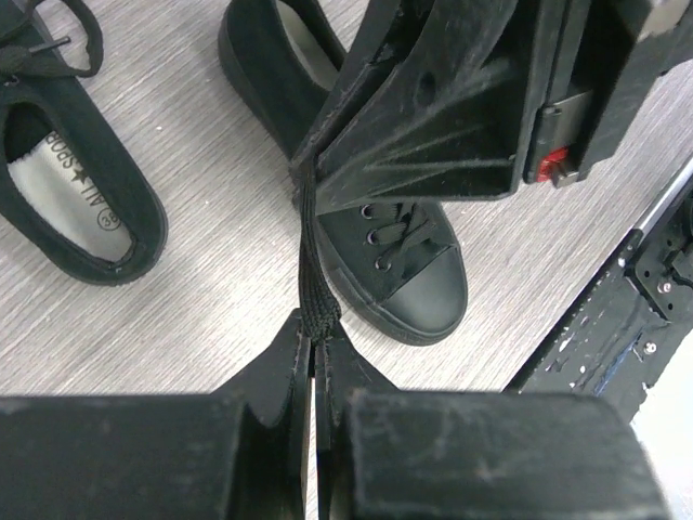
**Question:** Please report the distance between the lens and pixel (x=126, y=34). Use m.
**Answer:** 0.275 meters.

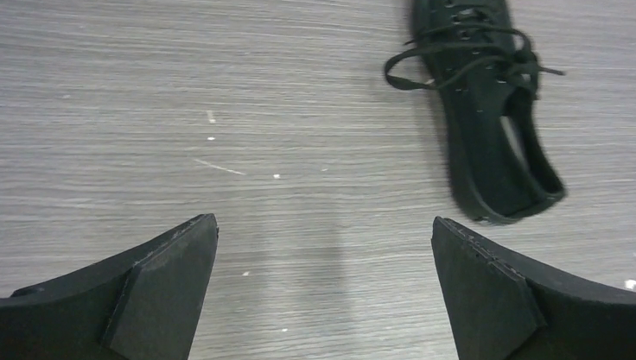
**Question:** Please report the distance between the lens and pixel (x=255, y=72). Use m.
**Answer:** 0.301 meters.

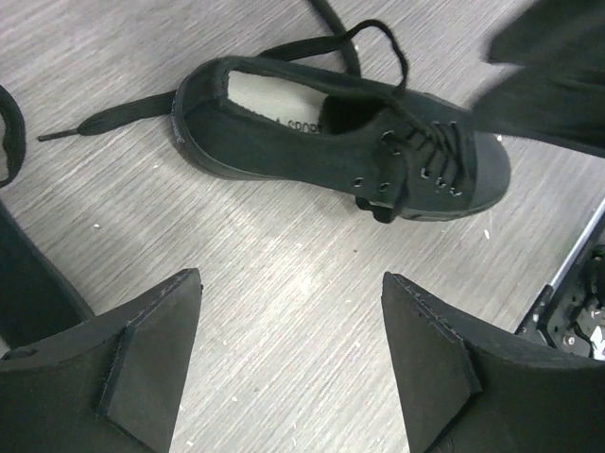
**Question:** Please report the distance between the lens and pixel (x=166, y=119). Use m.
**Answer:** 0.228 meters.

